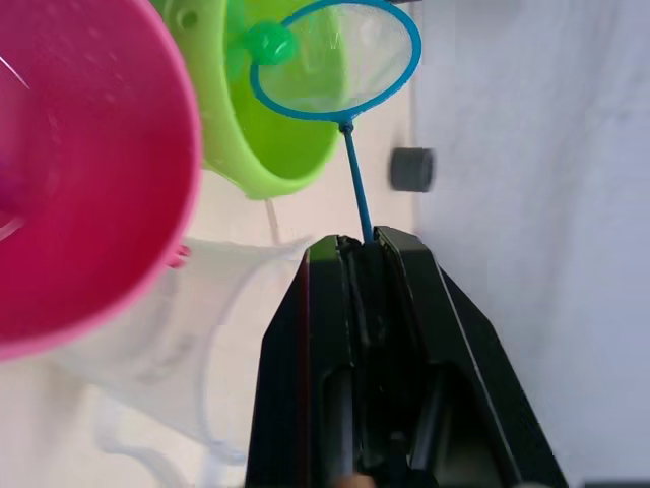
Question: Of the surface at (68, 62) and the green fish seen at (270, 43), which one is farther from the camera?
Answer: green fish seen at (270, 43)

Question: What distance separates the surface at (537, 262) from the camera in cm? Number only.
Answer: 62.9

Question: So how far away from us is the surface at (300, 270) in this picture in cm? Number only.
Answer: 7.1

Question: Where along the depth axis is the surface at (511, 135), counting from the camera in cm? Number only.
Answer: 55.4

